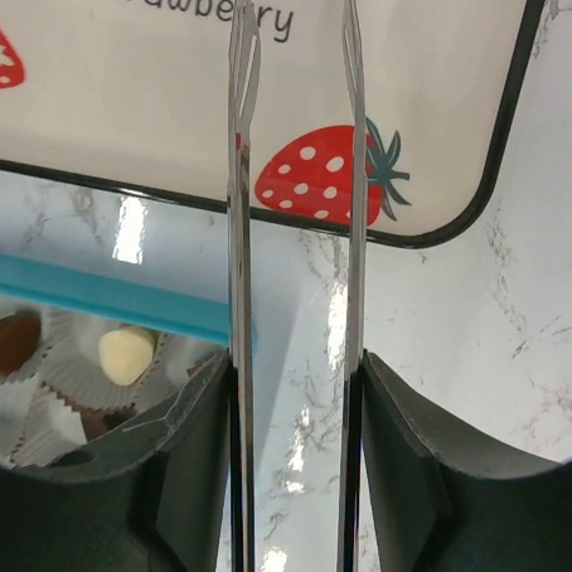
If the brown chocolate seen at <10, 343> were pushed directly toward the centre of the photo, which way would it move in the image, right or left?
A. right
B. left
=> A
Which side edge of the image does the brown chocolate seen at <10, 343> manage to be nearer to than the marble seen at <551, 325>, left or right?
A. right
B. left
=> B
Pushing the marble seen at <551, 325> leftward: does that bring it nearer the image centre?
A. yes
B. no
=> A
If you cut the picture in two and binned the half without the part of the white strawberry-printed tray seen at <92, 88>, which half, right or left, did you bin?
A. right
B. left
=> A
